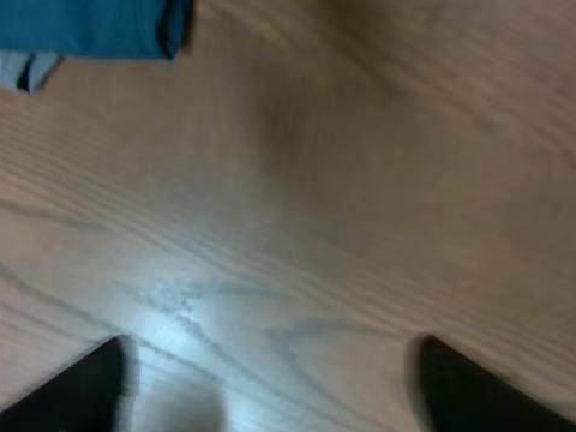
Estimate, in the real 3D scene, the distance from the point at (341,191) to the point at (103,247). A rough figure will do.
It's about 19 centimeters.
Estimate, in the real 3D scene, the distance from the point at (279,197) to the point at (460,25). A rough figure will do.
It's about 20 centimeters.
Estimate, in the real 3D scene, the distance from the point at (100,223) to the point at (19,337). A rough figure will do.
It's about 11 centimeters.
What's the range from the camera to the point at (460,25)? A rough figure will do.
32 centimeters or so.
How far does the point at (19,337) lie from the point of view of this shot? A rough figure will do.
Approximately 29 centimeters.
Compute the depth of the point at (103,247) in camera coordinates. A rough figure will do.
That's 29 centimeters.
